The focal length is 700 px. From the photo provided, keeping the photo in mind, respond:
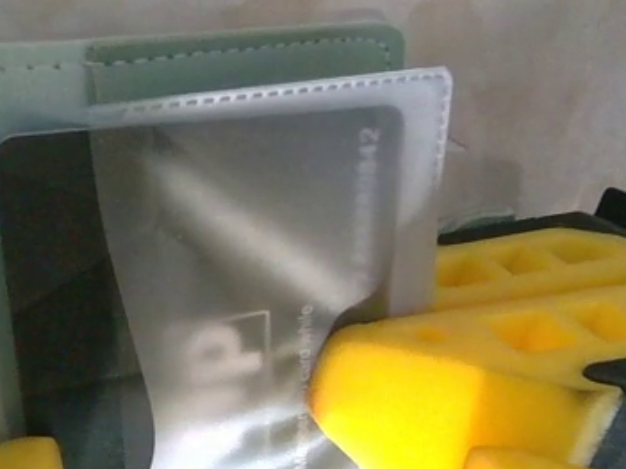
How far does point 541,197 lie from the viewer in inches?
6.83

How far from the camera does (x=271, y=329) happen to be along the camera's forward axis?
0.101 m

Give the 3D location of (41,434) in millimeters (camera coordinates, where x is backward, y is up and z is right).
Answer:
(-85, -25, -34)

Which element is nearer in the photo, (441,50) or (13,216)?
(13,216)

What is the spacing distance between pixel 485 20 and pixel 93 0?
0.082m

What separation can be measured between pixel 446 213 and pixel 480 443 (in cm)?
6.4

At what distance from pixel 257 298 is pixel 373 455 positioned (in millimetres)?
29

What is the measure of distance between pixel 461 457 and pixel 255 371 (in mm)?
30

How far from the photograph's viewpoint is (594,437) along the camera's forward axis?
3.48 inches

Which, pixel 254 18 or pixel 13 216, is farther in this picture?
pixel 254 18

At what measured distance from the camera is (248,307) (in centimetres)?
9.7

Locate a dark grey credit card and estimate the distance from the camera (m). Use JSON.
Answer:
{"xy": [57, 321], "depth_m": 0.082}

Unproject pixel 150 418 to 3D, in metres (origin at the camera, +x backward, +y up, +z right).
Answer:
(-0.094, -0.025, -0.022)

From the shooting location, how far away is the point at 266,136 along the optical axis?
0.293 feet

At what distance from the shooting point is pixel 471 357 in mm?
96

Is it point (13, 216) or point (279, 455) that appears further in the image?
point (279, 455)

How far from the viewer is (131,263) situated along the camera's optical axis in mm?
85

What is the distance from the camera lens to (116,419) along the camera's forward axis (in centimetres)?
9.1
